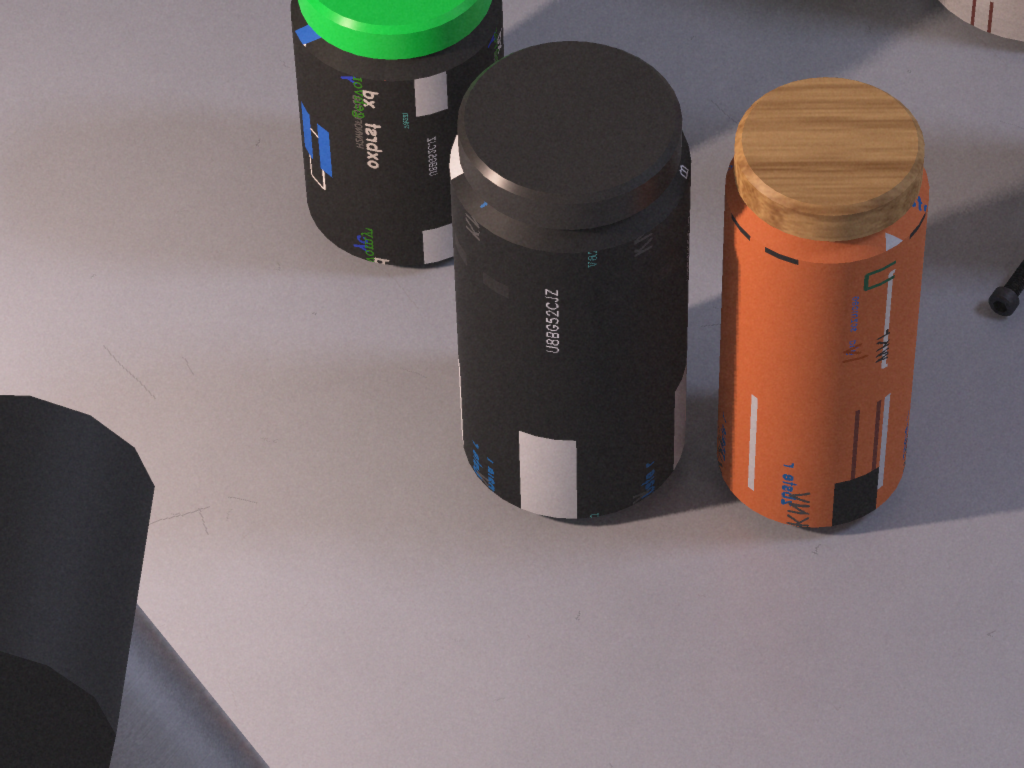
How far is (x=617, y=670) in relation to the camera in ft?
4.03

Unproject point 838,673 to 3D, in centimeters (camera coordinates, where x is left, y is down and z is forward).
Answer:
(-10.0, 8.9, 122.6)

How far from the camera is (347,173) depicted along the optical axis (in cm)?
130.1

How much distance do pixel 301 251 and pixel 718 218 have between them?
0.462 ft

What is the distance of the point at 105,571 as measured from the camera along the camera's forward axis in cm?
81.4

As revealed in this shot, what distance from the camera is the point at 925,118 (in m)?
1.38

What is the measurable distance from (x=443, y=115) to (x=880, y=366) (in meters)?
0.17

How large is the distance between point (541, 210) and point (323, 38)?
0.14 m

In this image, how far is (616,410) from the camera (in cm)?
122.1

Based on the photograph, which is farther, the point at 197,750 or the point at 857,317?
the point at 857,317

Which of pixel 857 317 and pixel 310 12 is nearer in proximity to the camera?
pixel 857 317

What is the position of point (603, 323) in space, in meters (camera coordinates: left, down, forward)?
(-0.027, -0.018, 1.188)

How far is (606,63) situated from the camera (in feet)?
3.88

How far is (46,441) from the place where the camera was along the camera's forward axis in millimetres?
821

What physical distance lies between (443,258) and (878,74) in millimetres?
174

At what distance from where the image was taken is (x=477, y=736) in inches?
47.77

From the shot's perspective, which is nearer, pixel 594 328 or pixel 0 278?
pixel 594 328

